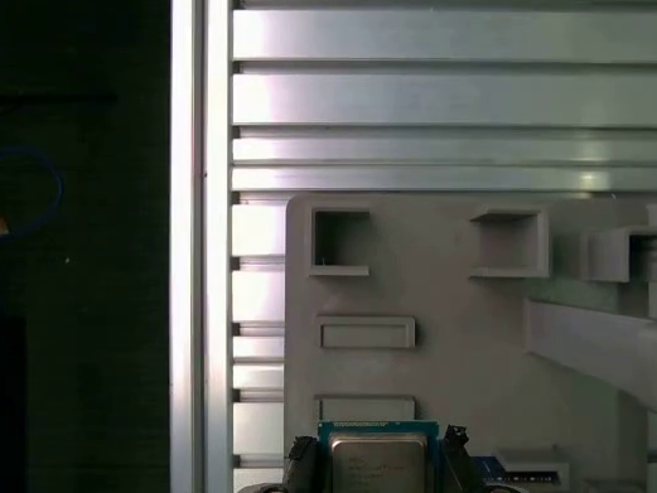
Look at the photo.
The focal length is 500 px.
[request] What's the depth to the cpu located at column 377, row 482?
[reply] approx. 5.8 inches
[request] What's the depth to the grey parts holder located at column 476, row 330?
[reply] approx. 11.5 inches
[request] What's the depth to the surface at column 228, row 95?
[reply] approx. 12.2 inches
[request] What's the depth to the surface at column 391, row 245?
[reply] approx. 11.7 inches
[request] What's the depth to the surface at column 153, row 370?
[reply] approx. 45.5 inches
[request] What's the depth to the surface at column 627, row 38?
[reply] approx. 11.9 inches
